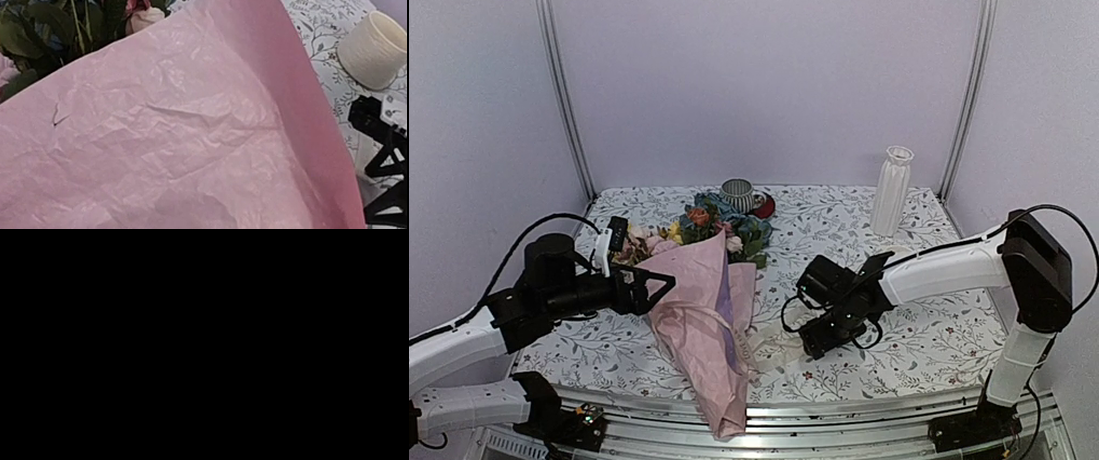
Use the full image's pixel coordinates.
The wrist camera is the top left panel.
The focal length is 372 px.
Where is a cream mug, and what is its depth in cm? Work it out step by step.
Position in the image: (378, 48)
Edges: (352, 28), (398, 74)
Size in the image = √((398 - 352)² + (74 - 28)²) = 65 px
True size ≈ 9.8 cm
Distance = focal length × true size / size in the image = 372 × 9.8 / 65 = 56.1 cm
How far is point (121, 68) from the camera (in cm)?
18.7
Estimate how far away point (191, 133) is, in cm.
19.8
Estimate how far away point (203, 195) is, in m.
0.20
